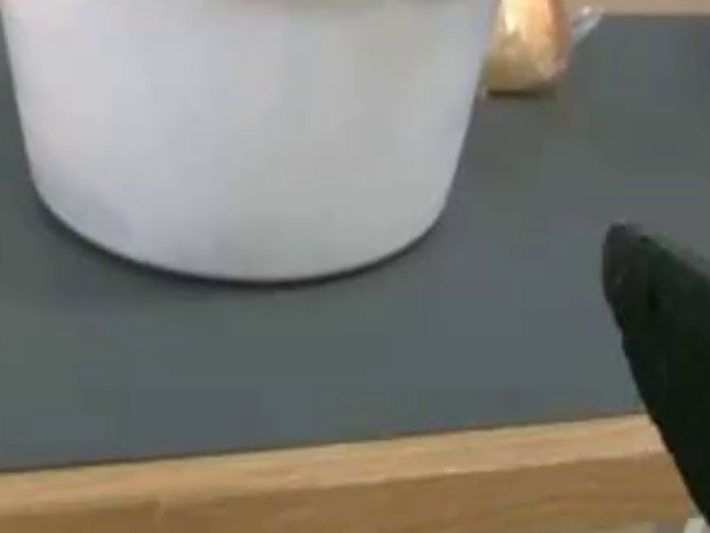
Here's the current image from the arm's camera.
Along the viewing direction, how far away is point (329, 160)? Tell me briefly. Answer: 29.4 cm, roughly.
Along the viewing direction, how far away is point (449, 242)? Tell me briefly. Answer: 36.2 cm, roughly.
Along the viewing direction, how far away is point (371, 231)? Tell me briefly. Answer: 32.1 cm, roughly.
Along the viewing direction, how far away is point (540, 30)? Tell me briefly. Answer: 49.4 cm, roughly.
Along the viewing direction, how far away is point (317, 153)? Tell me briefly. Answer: 29.0 cm, roughly.
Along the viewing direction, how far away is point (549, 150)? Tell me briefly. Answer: 45.7 cm, roughly.
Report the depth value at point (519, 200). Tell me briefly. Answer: Looks like 40.3 cm.
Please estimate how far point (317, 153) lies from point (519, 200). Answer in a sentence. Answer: That's roughly 14.6 cm.
